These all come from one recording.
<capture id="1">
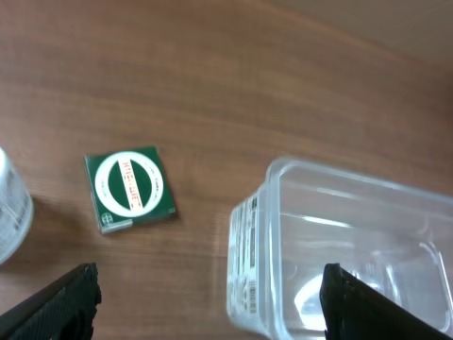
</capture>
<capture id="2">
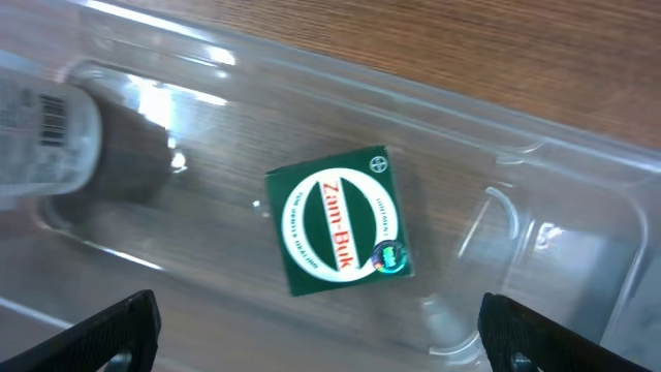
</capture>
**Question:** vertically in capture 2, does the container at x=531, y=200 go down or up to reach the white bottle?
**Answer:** up

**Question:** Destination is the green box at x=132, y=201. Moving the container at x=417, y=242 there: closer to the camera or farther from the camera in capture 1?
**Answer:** closer

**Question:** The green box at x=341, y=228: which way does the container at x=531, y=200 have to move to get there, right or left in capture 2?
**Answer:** left

